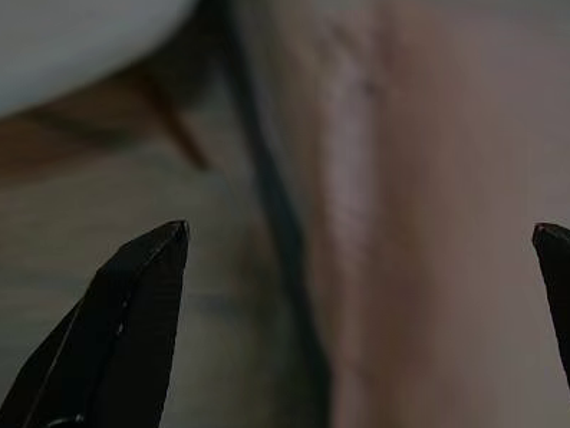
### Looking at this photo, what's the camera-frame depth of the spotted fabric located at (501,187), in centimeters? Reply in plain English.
Seen from the camera, the spotted fabric located at (501,187) lies at a depth of 23.9 centimeters.

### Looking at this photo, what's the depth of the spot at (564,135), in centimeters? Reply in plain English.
Seen from the camera, the spot at (564,135) lies at a depth of 24.2 centimeters.

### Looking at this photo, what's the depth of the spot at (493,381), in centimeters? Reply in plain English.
Seen from the camera, the spot at (493,381) lies at a depth of 20.9 centimeters.

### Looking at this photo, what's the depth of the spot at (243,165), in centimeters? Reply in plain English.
Seen from the camera, the spot at (243,165) lies at a depth of 87.4 centimeters.

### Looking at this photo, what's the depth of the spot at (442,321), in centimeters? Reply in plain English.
Seen from the camera, the spot at (442,321) lies at a depth of 23.3 centimeters.

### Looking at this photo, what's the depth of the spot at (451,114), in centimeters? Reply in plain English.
Seen from the camera, the spot at (451,114) lies at a depth of 27.0 centimeters.

